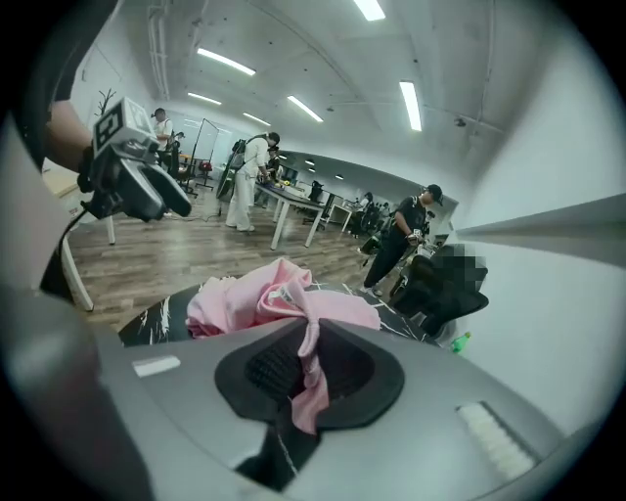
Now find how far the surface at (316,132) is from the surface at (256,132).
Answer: 237.2 cm.
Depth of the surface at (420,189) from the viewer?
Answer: 339.1 cm.
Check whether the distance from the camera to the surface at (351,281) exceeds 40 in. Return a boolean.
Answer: True
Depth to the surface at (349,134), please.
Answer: 382.6 cm.
